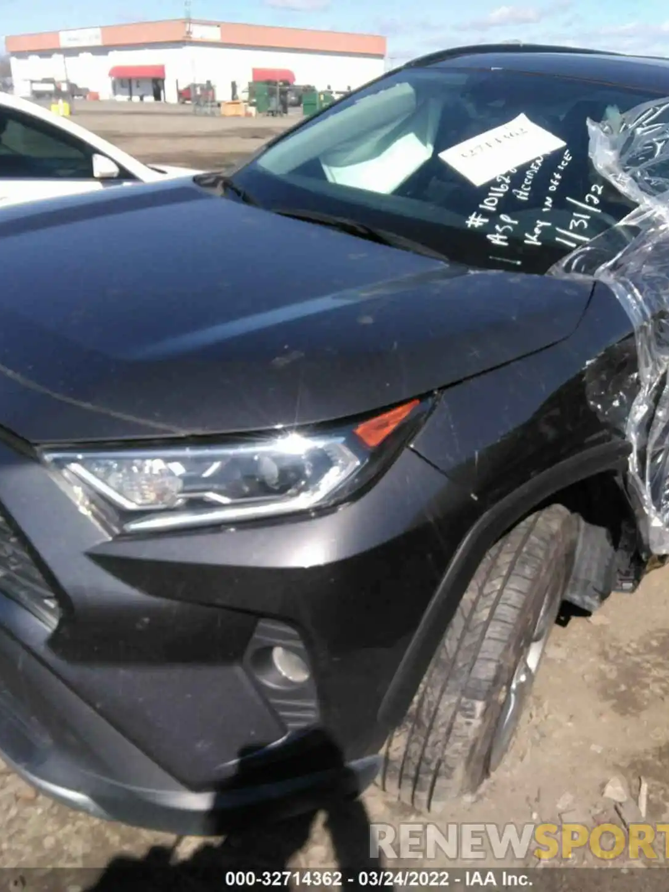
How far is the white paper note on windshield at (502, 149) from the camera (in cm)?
283.0
